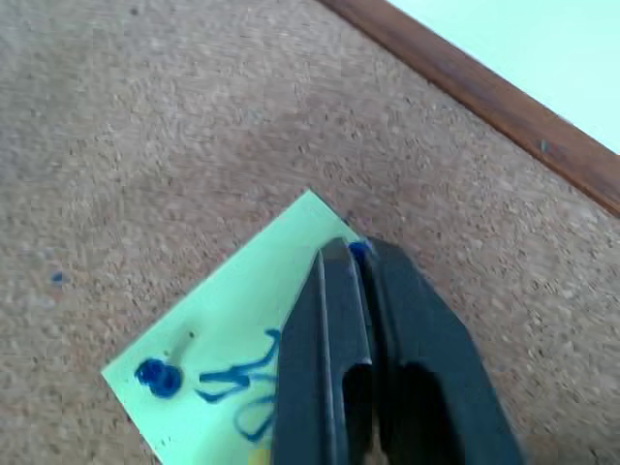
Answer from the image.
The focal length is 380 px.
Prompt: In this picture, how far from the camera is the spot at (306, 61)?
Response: It's 136 mm away.

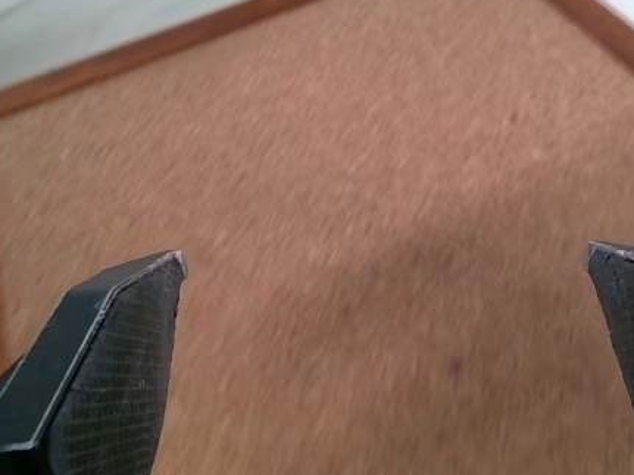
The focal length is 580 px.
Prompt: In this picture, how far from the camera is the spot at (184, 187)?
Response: It's 227 mm away.

